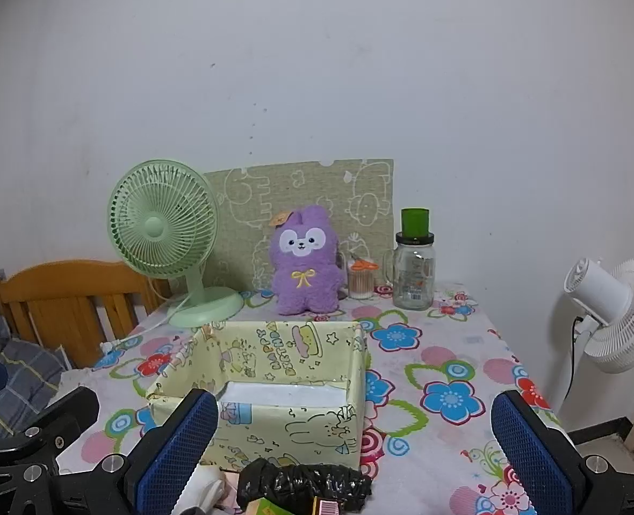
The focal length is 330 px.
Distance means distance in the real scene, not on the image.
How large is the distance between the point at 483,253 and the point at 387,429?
525mm

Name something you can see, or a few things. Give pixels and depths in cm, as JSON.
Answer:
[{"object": "crumpled black plastic bag", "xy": [302, 483], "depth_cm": 22.5}, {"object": "white floor fan", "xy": [619, 306], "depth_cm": 48.1}]

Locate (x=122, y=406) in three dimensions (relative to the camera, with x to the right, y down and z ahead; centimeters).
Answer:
(-28.6, 19.9, 37.8)

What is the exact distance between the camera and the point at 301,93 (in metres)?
0.646

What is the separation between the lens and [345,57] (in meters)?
0.614

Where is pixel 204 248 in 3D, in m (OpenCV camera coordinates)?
(-0.200, -0.020, 0.565)

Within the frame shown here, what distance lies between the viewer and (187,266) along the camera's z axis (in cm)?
56.8

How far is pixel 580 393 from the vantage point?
30.63 inches

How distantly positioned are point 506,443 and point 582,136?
2.792ft

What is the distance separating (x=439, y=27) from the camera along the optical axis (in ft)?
1.857

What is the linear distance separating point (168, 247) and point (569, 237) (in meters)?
0.887

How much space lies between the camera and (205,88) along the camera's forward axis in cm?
65.8

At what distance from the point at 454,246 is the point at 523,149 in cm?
28.8

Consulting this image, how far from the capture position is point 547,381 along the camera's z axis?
0.762 meters

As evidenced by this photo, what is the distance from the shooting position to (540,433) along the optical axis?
66mm

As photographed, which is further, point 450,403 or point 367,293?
point 367,293

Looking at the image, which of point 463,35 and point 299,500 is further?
point 463,35

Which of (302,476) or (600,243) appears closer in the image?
(302,476)
